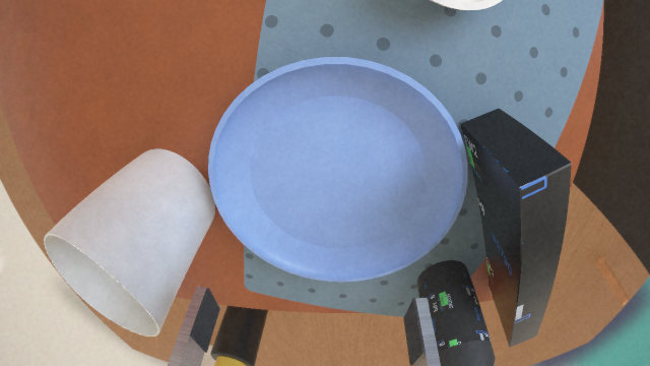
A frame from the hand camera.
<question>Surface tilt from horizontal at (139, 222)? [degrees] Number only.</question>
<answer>88</answer>
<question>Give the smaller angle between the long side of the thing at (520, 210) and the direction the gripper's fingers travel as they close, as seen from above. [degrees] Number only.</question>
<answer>62</answer>
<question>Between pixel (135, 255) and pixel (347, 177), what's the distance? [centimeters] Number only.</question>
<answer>15.6</answer>
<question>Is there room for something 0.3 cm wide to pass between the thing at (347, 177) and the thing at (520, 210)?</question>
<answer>Yes.</answer>
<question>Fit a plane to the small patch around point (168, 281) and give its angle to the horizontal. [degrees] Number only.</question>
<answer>88</answer>
